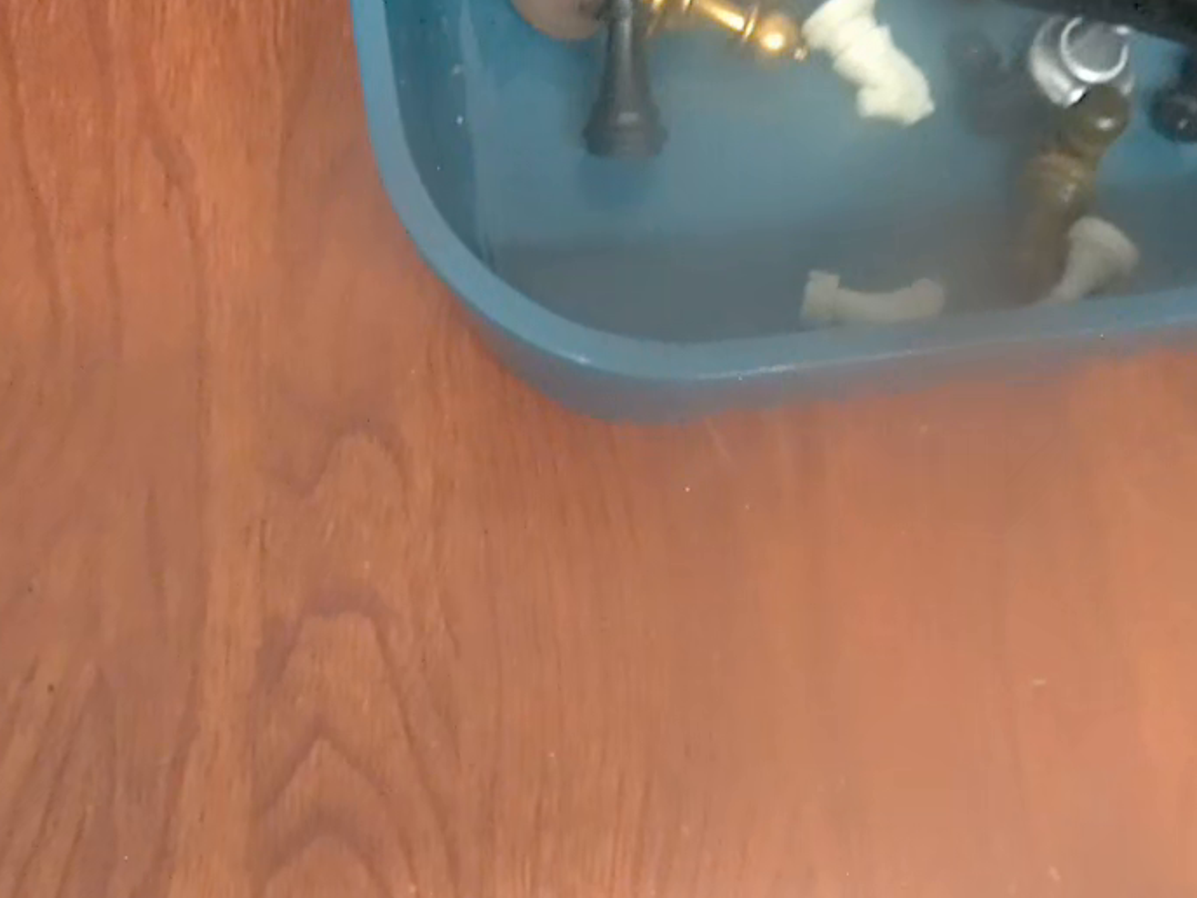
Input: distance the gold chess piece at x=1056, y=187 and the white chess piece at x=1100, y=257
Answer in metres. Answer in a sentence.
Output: Measured in 3D, the distance from the gold chess piece at x=1056, y=187 to the white chess piece at x=1100, y=257 is 0.017 m.
